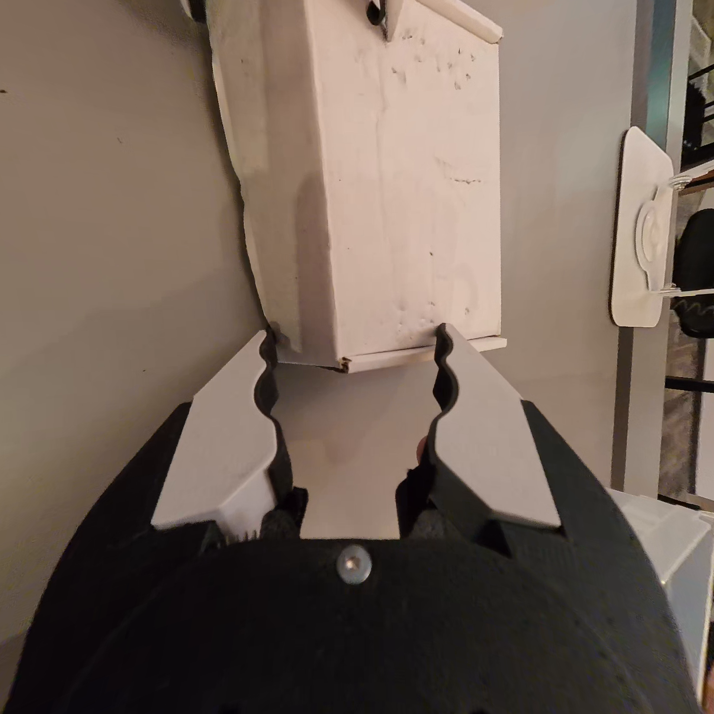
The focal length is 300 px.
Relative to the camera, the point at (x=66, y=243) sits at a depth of 0.112 m.
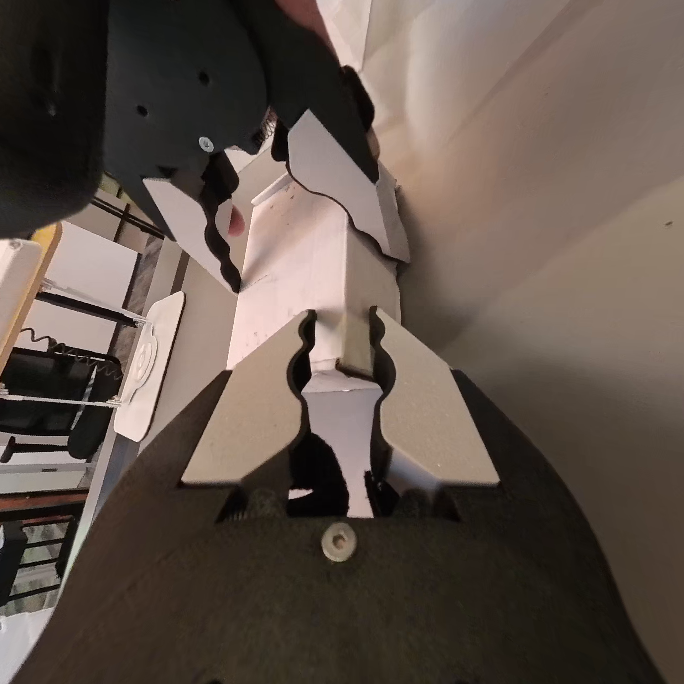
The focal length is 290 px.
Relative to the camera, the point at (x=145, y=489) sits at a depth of 0.061 m.
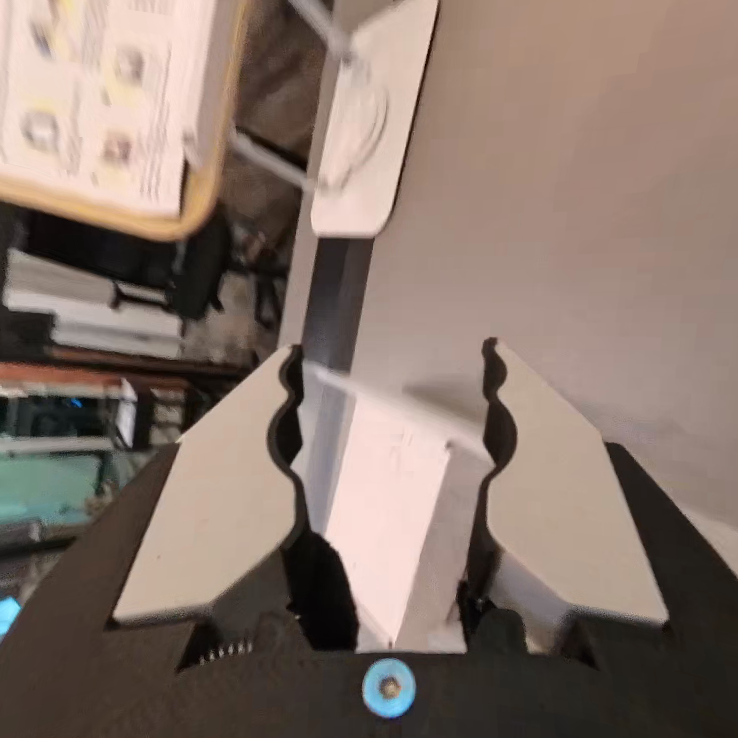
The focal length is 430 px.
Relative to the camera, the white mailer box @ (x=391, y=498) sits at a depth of 0.303 m.
